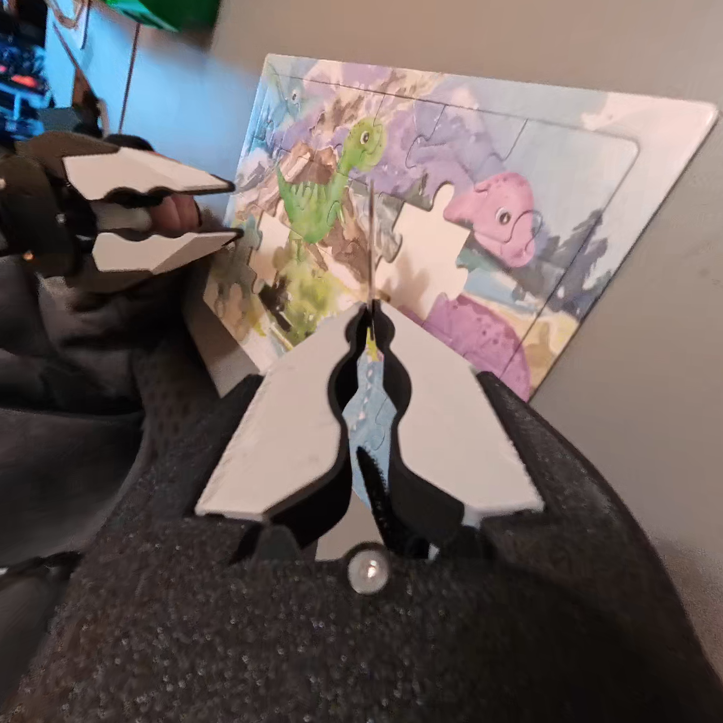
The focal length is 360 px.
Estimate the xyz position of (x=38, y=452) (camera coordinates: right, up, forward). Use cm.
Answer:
(-30.6, -8.4, 36.3)

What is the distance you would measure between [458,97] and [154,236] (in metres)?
0.190

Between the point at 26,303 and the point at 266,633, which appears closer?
the point at 266,633

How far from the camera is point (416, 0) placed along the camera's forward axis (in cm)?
17.7

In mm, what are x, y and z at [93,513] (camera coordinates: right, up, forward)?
(-258, -144, 370)

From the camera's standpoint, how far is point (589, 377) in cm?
13.0

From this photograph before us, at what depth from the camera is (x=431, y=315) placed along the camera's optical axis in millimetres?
177

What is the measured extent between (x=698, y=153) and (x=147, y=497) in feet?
0.575

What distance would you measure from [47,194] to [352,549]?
282mm

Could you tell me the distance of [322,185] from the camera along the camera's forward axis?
0.233 meters

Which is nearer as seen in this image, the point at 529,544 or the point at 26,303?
the point at 529,544

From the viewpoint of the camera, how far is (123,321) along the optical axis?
1.260 feet

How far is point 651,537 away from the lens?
0.120m

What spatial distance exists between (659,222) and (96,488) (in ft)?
1.586

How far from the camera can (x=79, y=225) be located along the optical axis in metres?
0.235

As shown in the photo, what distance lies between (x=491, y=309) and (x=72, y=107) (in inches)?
39.84

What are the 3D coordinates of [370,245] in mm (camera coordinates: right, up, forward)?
(6, 66, 197)

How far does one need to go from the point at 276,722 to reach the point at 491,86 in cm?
20.7

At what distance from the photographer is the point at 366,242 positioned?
207 millimetres

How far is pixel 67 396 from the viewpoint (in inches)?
16.36
